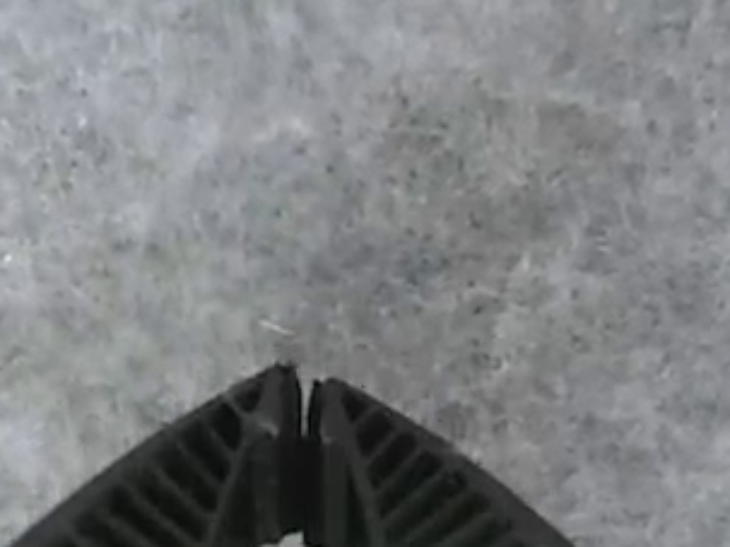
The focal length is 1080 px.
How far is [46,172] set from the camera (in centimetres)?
14.3

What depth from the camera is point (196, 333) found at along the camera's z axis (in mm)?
145

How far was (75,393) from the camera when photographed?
0.145 m

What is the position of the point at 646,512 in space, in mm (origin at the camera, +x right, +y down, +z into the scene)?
(39, 33, 151)

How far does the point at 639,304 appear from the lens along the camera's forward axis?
0.149 meters

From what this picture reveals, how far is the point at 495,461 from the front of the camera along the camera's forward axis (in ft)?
0.489

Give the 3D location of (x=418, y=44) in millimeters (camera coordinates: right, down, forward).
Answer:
(7, -31, 144)

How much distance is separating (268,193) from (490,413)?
42 millimetres

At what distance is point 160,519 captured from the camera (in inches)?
4.11

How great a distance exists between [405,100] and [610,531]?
6.6cm

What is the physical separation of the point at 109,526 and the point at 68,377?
0.047 m

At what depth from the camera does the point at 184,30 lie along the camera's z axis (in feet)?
0.469

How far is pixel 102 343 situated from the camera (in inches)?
5.70

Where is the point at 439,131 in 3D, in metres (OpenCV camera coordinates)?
(0.010, -0.019, 0.145)

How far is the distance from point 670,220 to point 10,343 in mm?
90

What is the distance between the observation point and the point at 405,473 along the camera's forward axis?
113mm

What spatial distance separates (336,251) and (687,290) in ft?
0.160

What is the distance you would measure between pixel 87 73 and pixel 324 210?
0.118 ft
